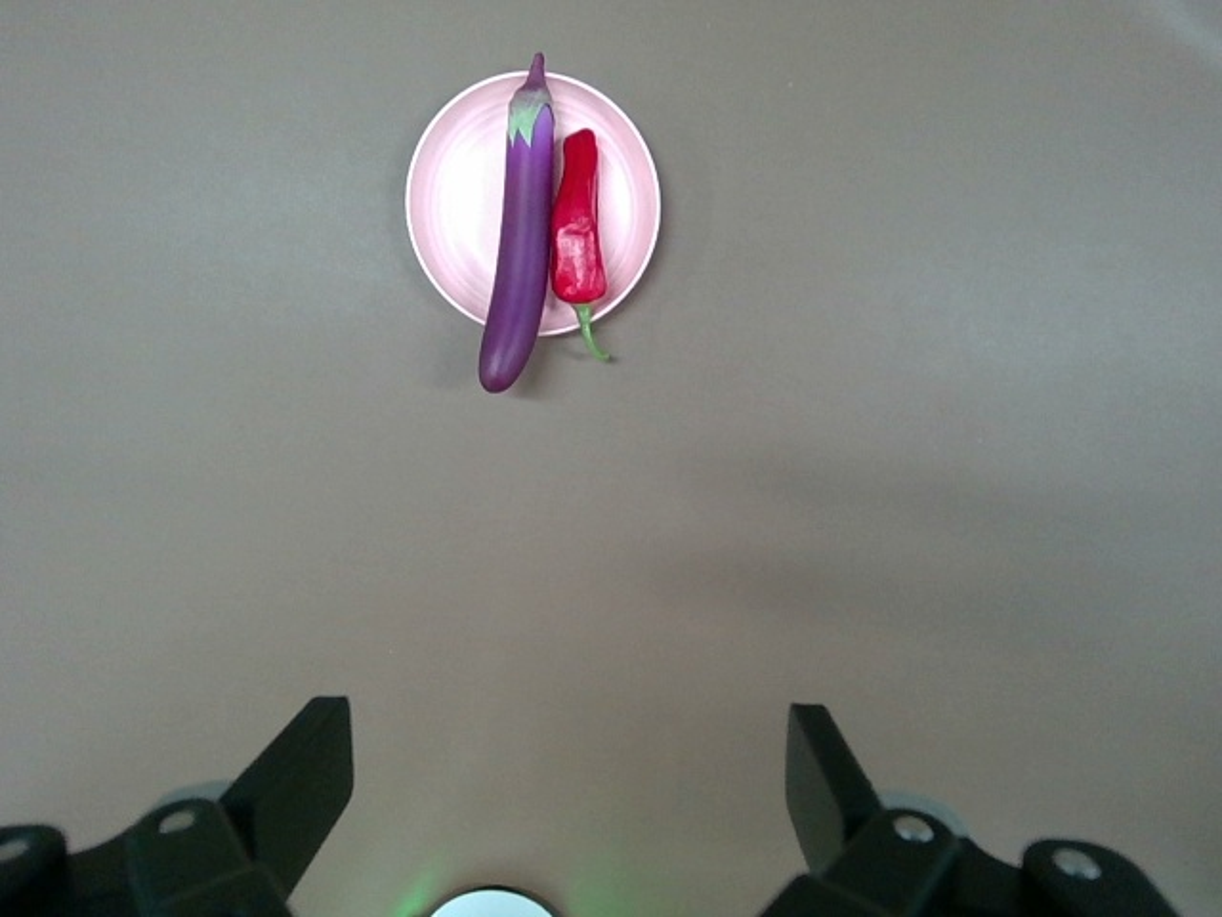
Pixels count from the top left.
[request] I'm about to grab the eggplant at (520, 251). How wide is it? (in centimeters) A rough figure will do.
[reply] About 4 cm.
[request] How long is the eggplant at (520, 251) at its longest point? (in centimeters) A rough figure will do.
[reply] About 25 cm.
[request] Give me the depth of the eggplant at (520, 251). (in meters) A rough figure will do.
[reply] About 0.55 m.
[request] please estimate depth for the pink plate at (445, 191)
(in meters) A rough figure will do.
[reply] About 0.59 m.
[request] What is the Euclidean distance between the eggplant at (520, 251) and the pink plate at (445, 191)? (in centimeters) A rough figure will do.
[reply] About 10 cm.
